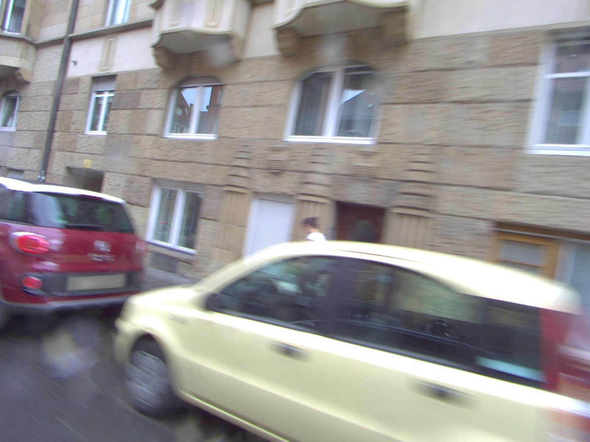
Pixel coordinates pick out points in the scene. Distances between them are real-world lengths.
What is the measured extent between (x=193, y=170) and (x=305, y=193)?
326 centimetres

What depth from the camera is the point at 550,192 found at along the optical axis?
17.2ft

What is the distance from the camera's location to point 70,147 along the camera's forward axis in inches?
458

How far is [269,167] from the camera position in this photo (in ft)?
25.1

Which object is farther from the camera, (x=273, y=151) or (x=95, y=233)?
(x=273, y=151)

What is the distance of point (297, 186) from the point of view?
7305mm

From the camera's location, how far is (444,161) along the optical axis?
6009mm

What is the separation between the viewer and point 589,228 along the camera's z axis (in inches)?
196

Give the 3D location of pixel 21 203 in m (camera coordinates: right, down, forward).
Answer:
(-2.87, -0.18, 3.78)

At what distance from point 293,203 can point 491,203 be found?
141 inches

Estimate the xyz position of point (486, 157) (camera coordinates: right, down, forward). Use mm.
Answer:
(2958, -946, 5706)

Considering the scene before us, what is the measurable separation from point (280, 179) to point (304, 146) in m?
0.81

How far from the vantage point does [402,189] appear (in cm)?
617

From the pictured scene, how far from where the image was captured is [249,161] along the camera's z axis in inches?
312

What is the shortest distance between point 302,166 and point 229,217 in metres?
1.93

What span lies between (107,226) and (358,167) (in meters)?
4.20

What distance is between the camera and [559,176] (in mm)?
5211

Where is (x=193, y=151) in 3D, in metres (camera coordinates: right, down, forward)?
(-2.45, -1.60, 8.80)

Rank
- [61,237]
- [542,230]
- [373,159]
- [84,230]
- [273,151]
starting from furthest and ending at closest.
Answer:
[273,151]
[373,159]
[542,230]
[84,230]
[61,237]

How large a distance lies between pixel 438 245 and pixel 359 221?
5.53ft

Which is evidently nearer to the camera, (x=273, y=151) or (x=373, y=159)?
(x=373, y=159)

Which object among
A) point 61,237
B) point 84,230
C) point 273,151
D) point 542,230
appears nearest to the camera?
point 61,237

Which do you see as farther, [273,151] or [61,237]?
[273,151]
